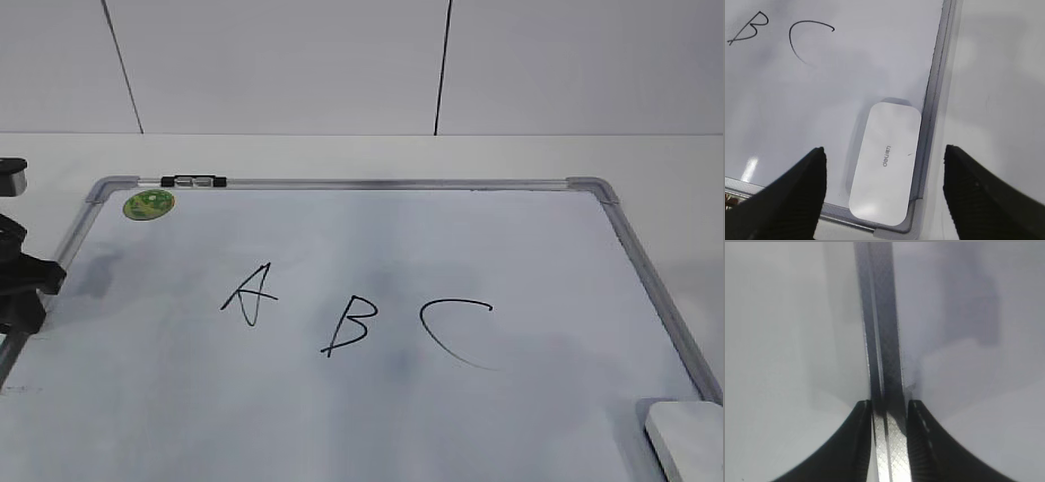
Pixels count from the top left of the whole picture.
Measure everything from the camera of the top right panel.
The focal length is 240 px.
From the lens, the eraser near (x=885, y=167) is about 0.26 metres away.
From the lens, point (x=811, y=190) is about 0.10 metres away.
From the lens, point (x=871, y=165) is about 0.26 metres away.
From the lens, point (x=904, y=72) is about 0.34 metres away.
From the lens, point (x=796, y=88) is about 0.34 metres away.
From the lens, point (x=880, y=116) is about 0.28 metres away.
